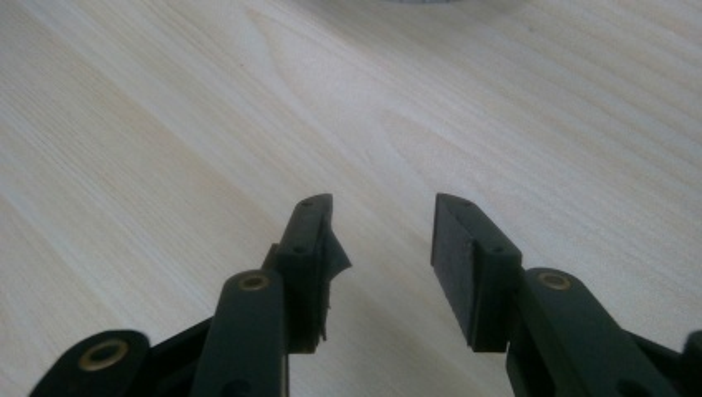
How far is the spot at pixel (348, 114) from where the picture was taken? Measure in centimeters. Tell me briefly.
Roughly 15.8cm.

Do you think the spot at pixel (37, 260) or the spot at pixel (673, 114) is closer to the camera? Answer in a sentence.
The spot at pixel (673, 114) is the nearer one.

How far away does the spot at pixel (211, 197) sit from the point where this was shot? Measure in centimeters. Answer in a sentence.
It's roughly 16.2cm from the lens.

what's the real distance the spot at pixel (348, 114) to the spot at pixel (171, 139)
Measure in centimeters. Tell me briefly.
About 8.6cm.

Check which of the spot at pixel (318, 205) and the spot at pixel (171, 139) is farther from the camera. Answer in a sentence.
The spot at pixel (171, 139) is the farther one.

